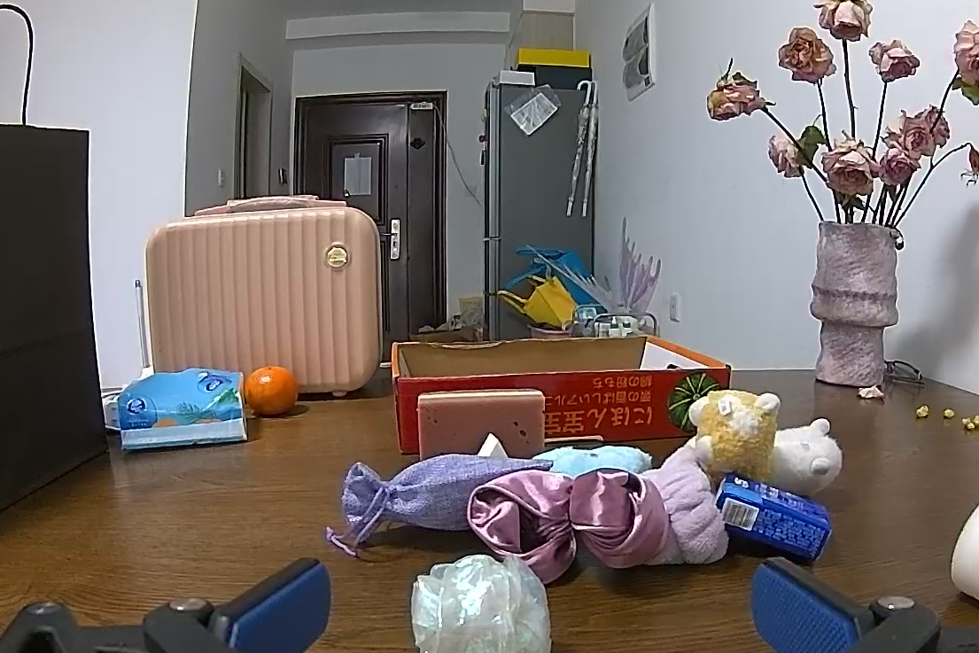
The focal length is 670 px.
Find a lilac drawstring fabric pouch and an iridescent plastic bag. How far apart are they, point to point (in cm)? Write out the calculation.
Lilac drawstring fabric pouch: pixel (431, 494), depth ≈ 38.8 cm
Iridescent plastic bag: pixel (480, 610), depth ≈ 25.4 cm
Offset in the image plane ≈ 5.0 cm
Depth offset = 38.8 − 25.4 = 13.4 cm
Distance = √(offset in the image plane² + depth offset²) = √(5.0² + 13.4²) = 14.3 cm
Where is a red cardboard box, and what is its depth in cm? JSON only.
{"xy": [613, 390], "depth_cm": 61.0}
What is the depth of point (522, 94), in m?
3.106
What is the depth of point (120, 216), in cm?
248.6
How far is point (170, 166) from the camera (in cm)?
248.4
